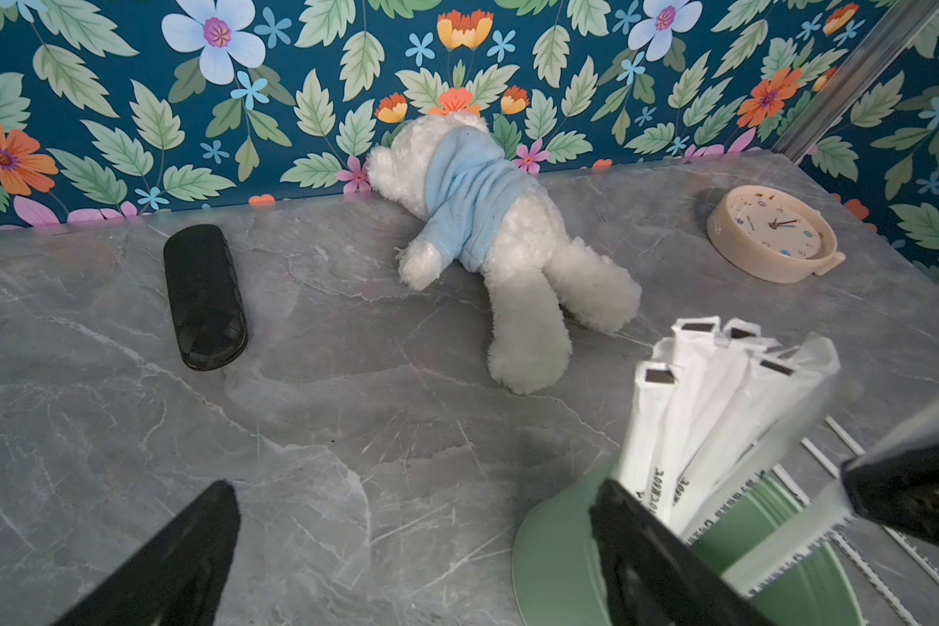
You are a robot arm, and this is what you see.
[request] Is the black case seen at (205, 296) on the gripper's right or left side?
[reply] Left, no doubt.
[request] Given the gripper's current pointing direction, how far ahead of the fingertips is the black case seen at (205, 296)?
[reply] Close to 10.4 in.
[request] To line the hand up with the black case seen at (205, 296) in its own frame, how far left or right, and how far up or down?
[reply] It's 8.1 in left and 3.8 in down.
